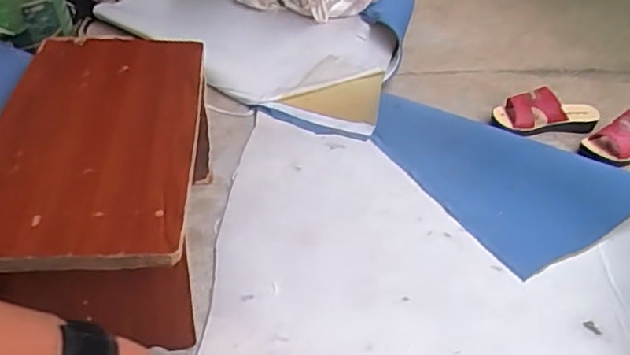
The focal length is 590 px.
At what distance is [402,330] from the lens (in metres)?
0.83

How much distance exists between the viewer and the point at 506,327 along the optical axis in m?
0.84

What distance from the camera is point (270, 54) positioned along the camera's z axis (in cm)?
135.0

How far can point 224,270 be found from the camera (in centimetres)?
91.4

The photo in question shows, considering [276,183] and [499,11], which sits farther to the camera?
[499,11]

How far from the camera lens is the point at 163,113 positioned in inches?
30.43

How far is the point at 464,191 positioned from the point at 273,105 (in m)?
0.43

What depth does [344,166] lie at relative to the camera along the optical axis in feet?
3.55

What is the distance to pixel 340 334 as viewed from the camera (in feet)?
2.71

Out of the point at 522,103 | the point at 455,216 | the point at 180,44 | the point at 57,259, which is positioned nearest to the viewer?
the point at 57,259

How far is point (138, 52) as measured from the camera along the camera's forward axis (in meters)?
0.91

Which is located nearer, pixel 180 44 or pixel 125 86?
pixel 125 86

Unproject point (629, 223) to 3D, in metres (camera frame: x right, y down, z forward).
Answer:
(0.514, 0.075, 0.939)

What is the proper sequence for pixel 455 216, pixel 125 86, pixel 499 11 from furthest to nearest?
pixel 499 11 > pixel 455 216 > pixel 125 86

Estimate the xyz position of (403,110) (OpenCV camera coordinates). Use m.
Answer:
(0.173, -0.131, 1.150)

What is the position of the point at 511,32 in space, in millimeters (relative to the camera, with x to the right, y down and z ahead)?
(492, -362, 1448)

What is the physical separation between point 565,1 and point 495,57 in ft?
1.23

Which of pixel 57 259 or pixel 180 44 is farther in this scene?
pixel 180 44

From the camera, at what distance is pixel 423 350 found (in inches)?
31.80

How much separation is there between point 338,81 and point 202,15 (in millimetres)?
475

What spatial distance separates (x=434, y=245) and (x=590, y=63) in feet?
2.42

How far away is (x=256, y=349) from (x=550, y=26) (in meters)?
1.14

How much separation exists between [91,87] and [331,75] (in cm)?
56.0
